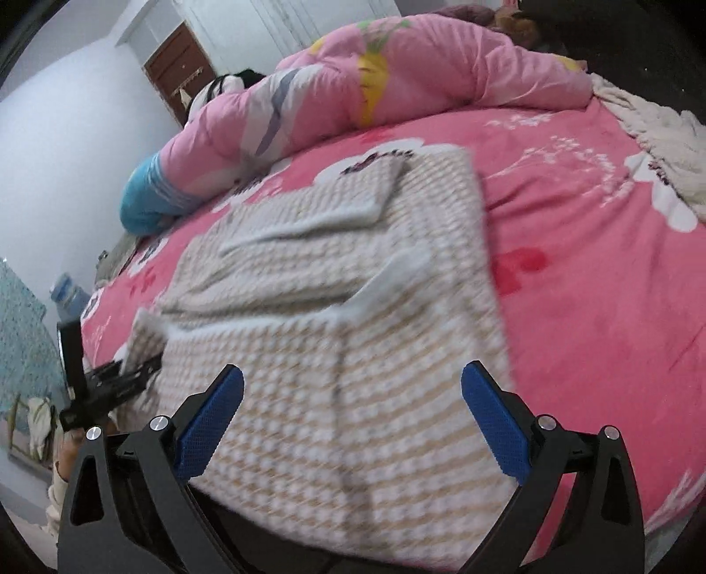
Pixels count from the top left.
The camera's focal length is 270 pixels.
Calculate the distance from pixel (x=122, y=224) to pixel (x=314, y=374). Answer in centimeters. Answer: 107.2 cm
Calculate the distance from pixel (x=297, y=233) to pixel (x=357, y=339). Answer in centimeters. Answer: 13.4 cm
Calculate the distance from pixel (x=378, y=453) to pixel (x=359, y=183). Answer in centimeters. Answer: 25.8 cm
Which one is less deep in the scene, pixel (x=122, y=224) or pixel (x=546, y=379)? Answer: pixel (x=546, y=379)
Please report the distance between the lens and pixel (x=378, y=453). Answer in centimeters. Answer: 13.7 cm
What's the camera's distance to pixel (x=297, y=233) (centimeters)? Answer: 26.8 cm
Which sits further from the lens, pixel (x=314, y=374) or pixel (x=359, y=183)? Answer: pixel (x=359, y=183)
